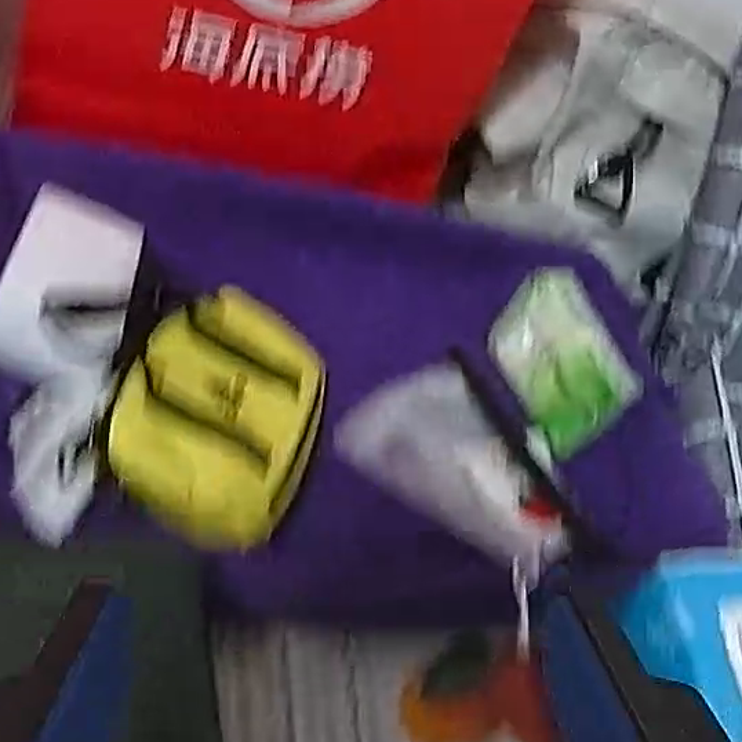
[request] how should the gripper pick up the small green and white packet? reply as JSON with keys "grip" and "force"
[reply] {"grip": "pinch it across its narrower sides", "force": "light, it looks like a soft packet"}
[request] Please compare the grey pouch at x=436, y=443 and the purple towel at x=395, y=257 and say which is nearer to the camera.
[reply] That would be the grey pouch.
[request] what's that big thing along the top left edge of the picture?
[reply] It's a red bag or sheet of fabric with white Chinese characters printed on it.
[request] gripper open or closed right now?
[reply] It's open, with the two jaws well apart at the bottom corners.
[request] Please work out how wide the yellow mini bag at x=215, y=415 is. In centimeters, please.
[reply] Just about 7.6 centimetres.
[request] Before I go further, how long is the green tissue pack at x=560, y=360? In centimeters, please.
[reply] It measures roughly 7.9 centimetres.
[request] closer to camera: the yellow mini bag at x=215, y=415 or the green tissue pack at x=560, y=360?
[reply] Looks like the yellow mini bag.
